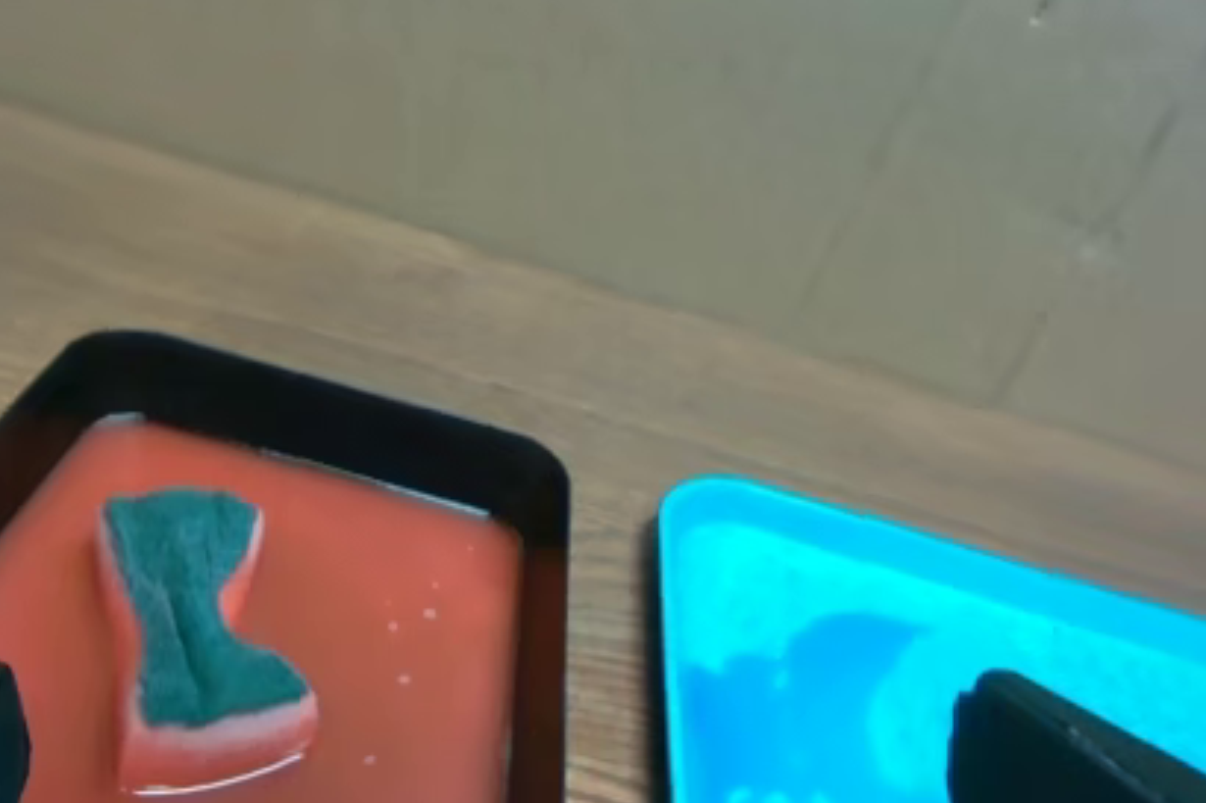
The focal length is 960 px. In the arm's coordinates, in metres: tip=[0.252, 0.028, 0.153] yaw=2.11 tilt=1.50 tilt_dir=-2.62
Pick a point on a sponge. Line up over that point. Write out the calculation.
Sponge: pixel (201, 645)
Where the gripper would land: below the image
Offset right in the image ≈ -0.045 m
Offset up in the image ≈ 0.122 m
Image right, in the arm's axes = (cos(yaw), sin(yaw)) = (cos(2.11), sin(2.11)) = (-0.513, 0.858)
Image up, in the arm's axes = (-sin(yaw), cos(yaw)) = (-0.858, -0.513)
Move = offset right · image right + offset up · image up = -0.045 · (-0.513, 0.858) + 0.122 · (-0.858, -0.513) = (-0.082, -0.101) m
Goal = tip + move = (0.252, 0.028) + (-0.082, -0.101) = (0.170, -0.073) m
Length of the move = √((-0.082)² + (-0.101)²) = 0.130 m
Lined up before moving (within 0.02 m)? 0.130 ≥ 0.02, so no
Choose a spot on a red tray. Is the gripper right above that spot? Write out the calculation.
Red tray: pixel (430, 683)
Where the gripper would land: below the image
Offset right in the image ≈ 0.025 m
Offset up in the image ≈ 0.146 m
Image right, in the arm's axes = (cos(yaw), sin(yaw)) = (cos(2.11), sin(2.11)) = (-0.513, 0.858)
Image up, in the arm's axes = (-sin(yaw), cos(yaw)) = (-0.858, -0.513)
Move = offset right · image right + offset up · image up = 0.025 · (-0.513, 0.858) + 0.146 · (-0.858, -0.513) = (-0.138, -0.053) m
Goal = tip + move = (0.252, 0.028) + (-0.138, -0.053) = (0.114, -0.025) m
Length of the move = √((-0.138)² + (-0.053)²) = 0.148 m
Lined up (within 0.02 m)? 0.148 ≥ 0.02, so no
